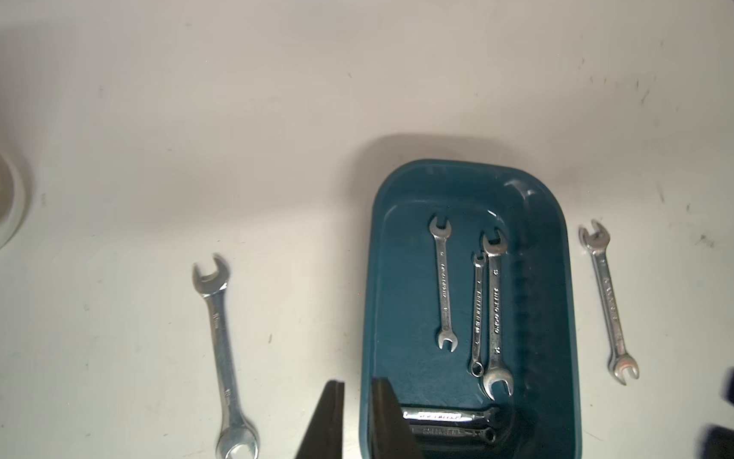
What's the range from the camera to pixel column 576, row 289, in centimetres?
The estimated depth of pixel column 576, row 289 from the camera is 30.4 centimetres.
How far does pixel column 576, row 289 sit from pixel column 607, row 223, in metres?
The direct distance between pixel column 607, row 223 and pixel column 576, row 289 works out to 0.081 metres.
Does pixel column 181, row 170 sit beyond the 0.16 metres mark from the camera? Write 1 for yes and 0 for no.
1
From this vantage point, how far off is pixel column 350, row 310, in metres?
Along the camera's viewing axis, pixel column 350, row 310 is 0.280 metres out.
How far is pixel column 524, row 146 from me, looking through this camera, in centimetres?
The distance between the lens and pixel column 524, row 146 is 33.0 centimetres.
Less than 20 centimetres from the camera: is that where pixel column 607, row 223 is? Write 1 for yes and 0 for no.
0
